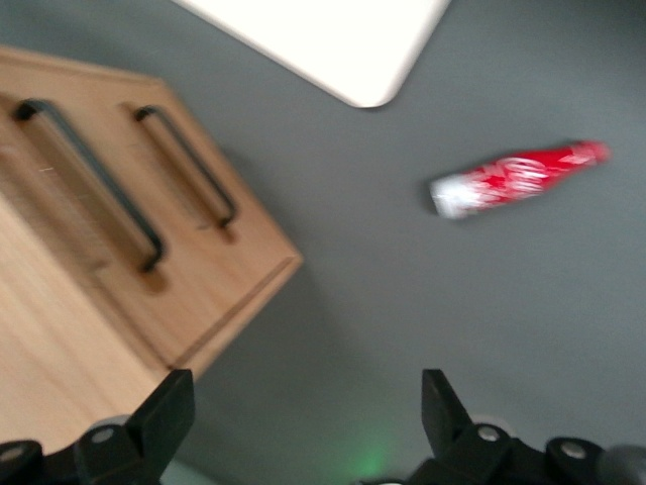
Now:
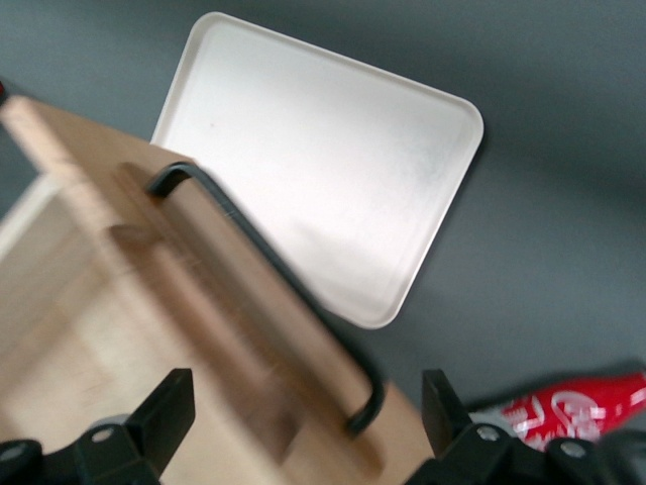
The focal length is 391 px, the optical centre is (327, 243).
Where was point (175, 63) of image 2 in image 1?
out of view
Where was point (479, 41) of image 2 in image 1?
out of view
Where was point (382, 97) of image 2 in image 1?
out of view
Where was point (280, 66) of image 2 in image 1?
out of view
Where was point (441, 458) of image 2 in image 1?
on the gripper
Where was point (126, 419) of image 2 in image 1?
on the gripper
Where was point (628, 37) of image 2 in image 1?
out of view
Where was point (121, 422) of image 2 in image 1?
on the gripper
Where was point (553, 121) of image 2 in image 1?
out of view
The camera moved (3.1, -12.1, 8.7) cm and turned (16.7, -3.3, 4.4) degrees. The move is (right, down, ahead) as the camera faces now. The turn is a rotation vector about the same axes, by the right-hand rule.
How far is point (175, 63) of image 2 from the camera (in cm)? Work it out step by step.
Match in image 1: out of view, so can't triangulate
Depth by eye ≈ 49.5 cm
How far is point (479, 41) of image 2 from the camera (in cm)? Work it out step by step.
Match in image 1: out of view, so can't triangulate
Depth by eye ≈ 40.2 cm
